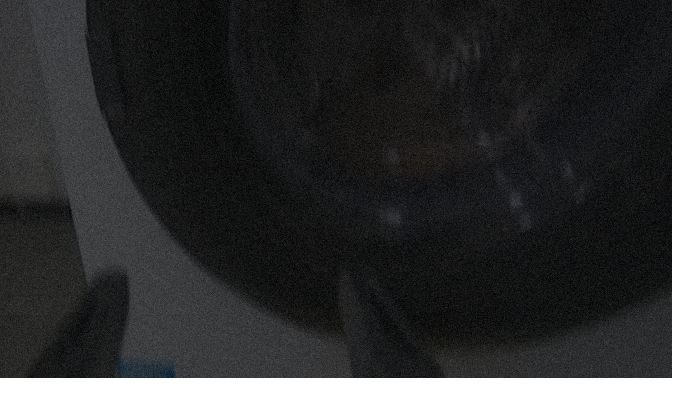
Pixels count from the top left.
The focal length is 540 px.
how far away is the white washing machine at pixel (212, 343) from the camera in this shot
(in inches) 20.8
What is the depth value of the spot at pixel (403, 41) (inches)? 17.2
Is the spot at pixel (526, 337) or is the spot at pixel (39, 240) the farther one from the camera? spot at pixel (39, 240)
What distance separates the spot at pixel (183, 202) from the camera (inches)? 16.6
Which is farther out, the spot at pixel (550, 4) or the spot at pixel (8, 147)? spot at pixel (8, 147)
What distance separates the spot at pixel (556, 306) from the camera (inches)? 17.4
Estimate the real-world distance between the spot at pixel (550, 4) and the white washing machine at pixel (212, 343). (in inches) 16.3
